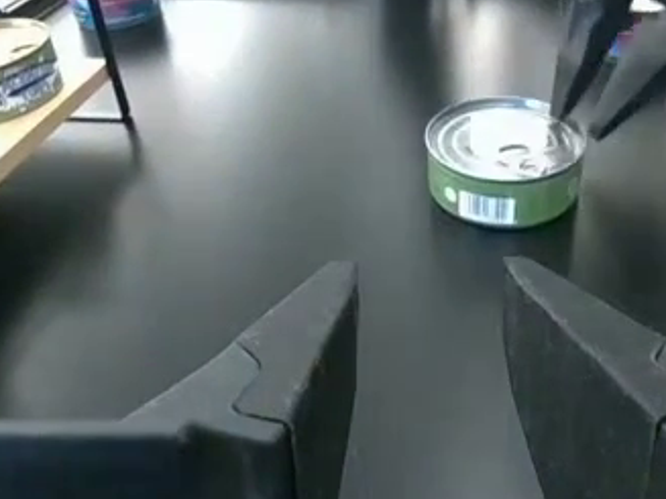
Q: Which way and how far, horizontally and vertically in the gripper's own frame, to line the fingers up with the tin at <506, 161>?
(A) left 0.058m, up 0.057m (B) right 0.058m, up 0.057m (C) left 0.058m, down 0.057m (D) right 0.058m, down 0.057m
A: D
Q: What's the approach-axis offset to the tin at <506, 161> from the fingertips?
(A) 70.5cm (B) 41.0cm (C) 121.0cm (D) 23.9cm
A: D
